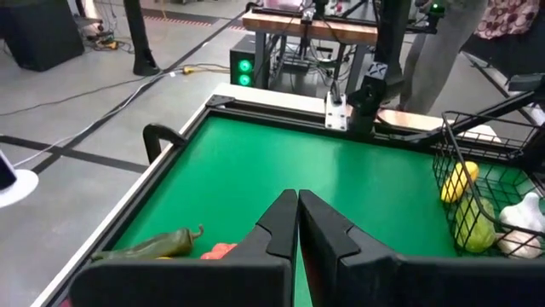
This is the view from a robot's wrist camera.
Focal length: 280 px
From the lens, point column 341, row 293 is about 2.3 inches away.
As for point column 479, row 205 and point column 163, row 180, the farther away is point column 163, row 180.
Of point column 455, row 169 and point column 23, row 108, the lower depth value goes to point column 455, row 169.
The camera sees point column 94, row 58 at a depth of 118.4 inches.
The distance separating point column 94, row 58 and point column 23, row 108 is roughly 43.0 inches.
